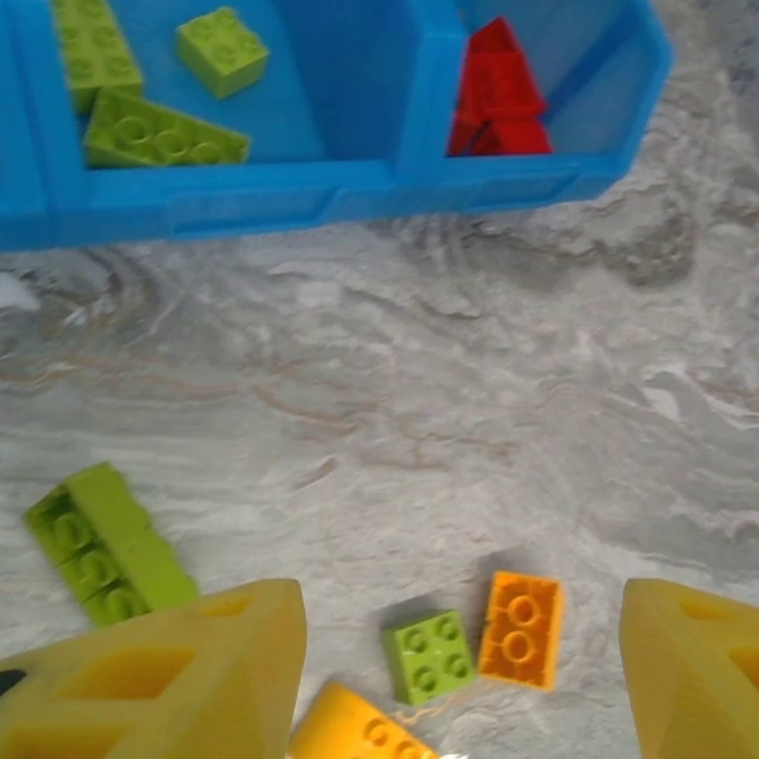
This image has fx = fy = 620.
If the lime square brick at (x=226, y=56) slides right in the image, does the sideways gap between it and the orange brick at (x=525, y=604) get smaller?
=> Yes
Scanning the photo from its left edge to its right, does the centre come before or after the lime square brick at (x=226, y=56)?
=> After
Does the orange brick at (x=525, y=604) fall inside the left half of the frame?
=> No
